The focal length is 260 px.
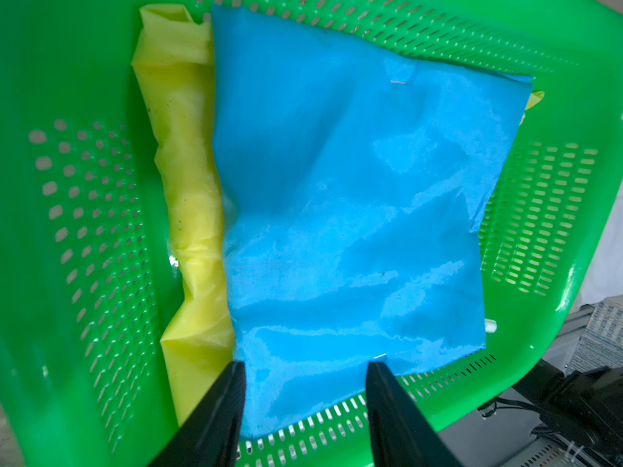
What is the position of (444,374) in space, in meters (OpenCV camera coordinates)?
(0.112, 0.112, 0.223)

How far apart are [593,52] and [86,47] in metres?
0.27

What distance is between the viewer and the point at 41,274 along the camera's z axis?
0.08m

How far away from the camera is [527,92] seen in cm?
18.6

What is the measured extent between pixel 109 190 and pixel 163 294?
0.08 metres

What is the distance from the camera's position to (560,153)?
217 millimetres

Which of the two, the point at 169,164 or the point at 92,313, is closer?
the point at 92,313

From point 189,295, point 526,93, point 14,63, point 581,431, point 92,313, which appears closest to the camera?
point 14,63

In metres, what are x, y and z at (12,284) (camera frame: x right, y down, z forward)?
(-0.084, 0.013, 0.074)

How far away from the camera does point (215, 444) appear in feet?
0.23

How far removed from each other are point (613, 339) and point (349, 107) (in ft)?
2.53

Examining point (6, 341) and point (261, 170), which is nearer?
point (6, 341)

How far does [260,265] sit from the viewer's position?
5.87 inches

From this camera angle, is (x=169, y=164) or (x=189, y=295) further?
(x=189, y=295)

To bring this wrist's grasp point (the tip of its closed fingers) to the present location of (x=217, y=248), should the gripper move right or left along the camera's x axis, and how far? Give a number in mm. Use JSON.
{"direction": "left", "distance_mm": 54}

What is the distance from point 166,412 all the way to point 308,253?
0.13 meters

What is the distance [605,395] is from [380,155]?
431mm

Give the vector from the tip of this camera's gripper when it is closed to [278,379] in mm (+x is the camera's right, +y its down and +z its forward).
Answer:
(-22, 38, 72)

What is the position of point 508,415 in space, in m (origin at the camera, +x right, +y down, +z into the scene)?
(0.393, 0.340, 0.525)

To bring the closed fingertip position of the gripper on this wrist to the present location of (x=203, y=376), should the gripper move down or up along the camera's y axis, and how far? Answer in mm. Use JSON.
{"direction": "down", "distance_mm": 36}

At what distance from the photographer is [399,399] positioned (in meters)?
0.07

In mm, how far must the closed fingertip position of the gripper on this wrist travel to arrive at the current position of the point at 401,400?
34

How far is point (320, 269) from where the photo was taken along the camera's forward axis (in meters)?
0.16

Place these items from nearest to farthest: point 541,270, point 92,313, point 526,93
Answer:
point 92,313, point 526,93, point 541,270

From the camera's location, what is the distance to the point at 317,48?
12.1cm

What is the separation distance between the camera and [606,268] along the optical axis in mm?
396

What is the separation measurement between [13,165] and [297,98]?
103 millimetres
